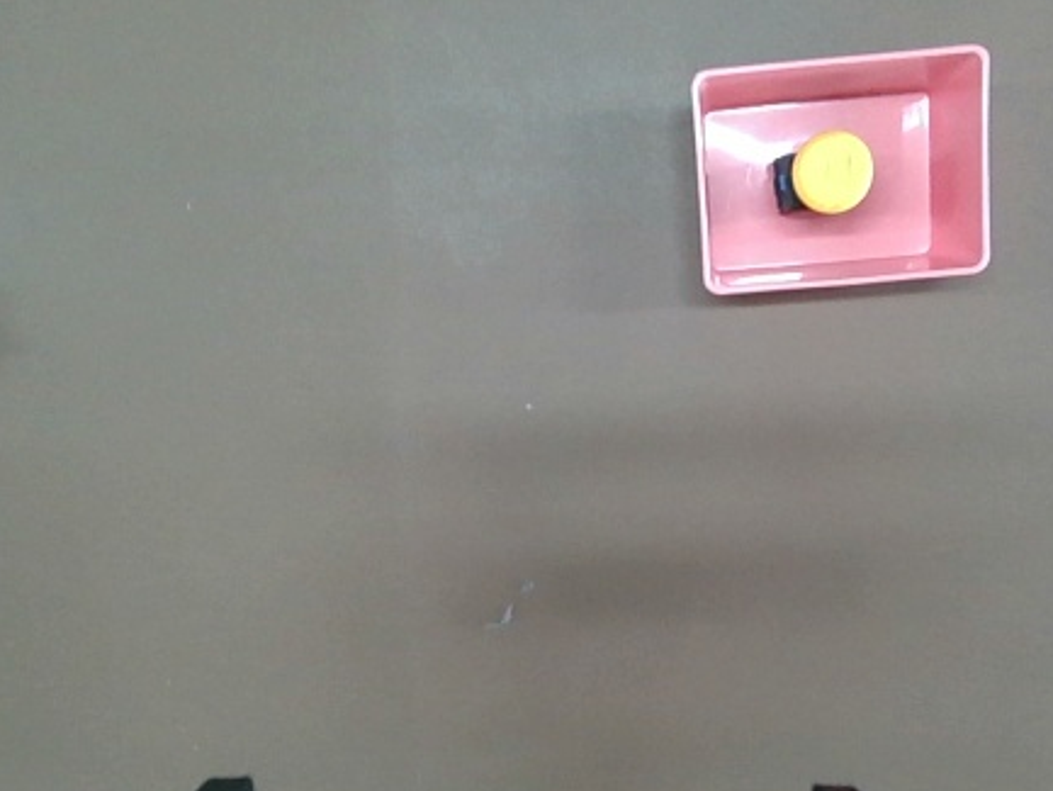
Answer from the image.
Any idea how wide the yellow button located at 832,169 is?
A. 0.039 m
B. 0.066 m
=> A
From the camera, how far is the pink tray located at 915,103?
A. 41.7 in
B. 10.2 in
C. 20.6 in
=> C
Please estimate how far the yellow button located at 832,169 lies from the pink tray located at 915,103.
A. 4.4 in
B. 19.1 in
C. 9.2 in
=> A
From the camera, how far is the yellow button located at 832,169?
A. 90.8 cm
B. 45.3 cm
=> B
